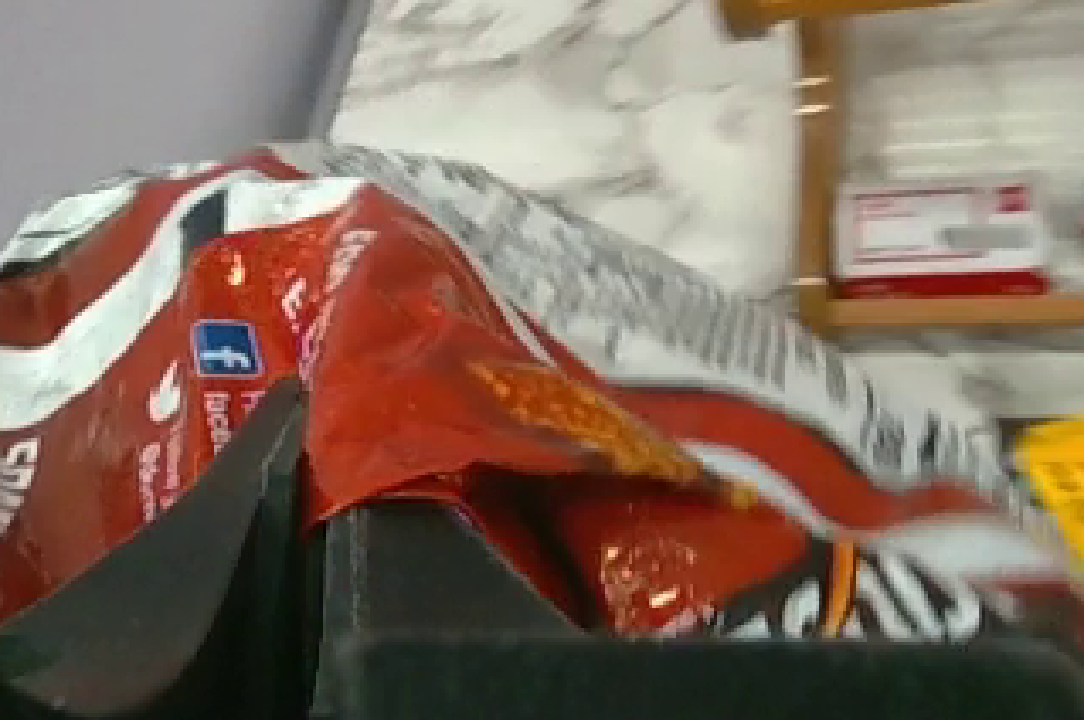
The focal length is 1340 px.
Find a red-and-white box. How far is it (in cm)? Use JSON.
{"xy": [908, 236], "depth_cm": 46.3}
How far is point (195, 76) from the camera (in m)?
0.595
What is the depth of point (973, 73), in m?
0.508
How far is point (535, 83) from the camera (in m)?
0.598
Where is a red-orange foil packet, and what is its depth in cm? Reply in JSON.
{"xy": [208, 300], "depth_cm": 15.8}
